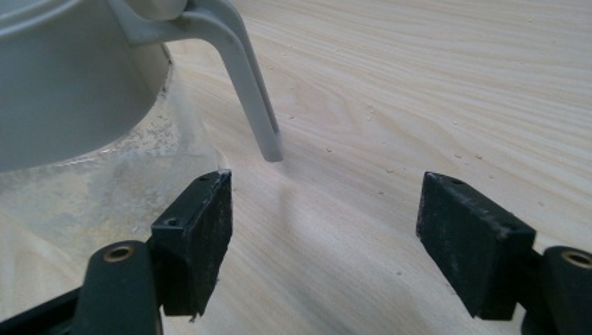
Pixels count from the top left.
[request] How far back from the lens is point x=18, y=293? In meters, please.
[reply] Point x=18, y=293 sits 0.137 m from the camera.
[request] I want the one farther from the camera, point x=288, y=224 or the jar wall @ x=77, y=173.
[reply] Comparing the jar wall @ x=77, y=173 and point x=288, y=224, the more distant object is point x=288, y=224.
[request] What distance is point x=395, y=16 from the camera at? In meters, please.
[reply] Looking through the camera, point x=395, y=16 is about 0.268 m away.
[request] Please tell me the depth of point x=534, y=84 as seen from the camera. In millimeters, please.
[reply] Point x=534, y=84 has a depth from the camera of 187 mm.
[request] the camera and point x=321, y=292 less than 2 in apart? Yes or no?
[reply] no
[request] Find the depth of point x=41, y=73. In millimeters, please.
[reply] Relative to the camera, point x=41, y=73 sits at a depth of 71 mm.
